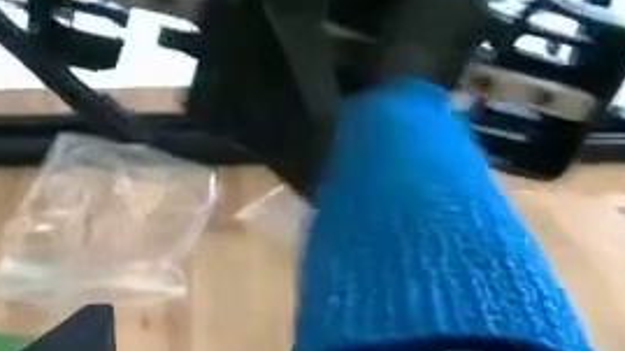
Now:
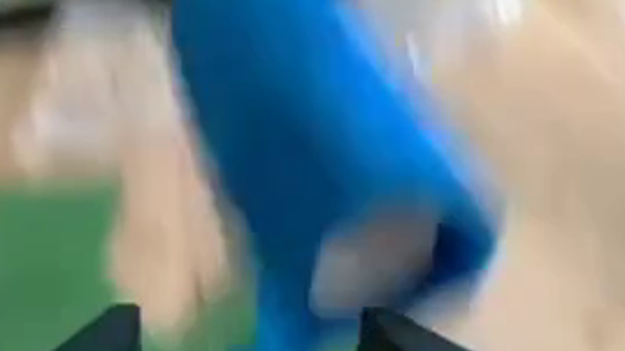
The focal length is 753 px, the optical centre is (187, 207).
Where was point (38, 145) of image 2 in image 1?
[1, 284]
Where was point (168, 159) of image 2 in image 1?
[134, 326]
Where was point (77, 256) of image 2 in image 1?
out of view
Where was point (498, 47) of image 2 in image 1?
hidden
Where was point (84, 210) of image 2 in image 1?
out of view
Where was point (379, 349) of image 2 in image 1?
on the gripper
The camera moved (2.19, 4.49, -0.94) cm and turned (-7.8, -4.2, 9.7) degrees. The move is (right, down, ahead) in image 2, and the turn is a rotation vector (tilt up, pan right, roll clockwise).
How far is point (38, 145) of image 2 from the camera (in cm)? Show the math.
Match in image 1: (1, 284)
Lens distortion: small
Corrected for the turn = (1, 284) rotated by (7.8, 4.2, -9.7) degrees = (66, 206)
Shift in y = 206 − 145 = 61 px
Pixels from centre = 206 − 207 = -1 px
Depth = (focal length × move down − pixels from centre × move ahead) / shift = (753 × 4.49 − (-1) × (-0.94)) / 61 = (3380.97 − 0.94) / 61 = 3380.03 / 61 = 55.4 cm
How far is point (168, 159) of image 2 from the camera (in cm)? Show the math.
Match in image 1: (134, 326)
Lens distortion: small
Corrected for the turn = (134, 326) rotated by (7.8, 4.2, -9.7) degrees = (201, 225)
Shift in y = 225 − 159 = 66 px
Pixels from centre = 225 − 207 = 18 px
Depth = (focal length × move down − pixels from centre × move ahead) / shift = (753 × 4.49 − 18 × (-0.94)) / 66 = (3380.97 − (-16.92)) / 66 = 3397.89 / 66 = 51.5 cm
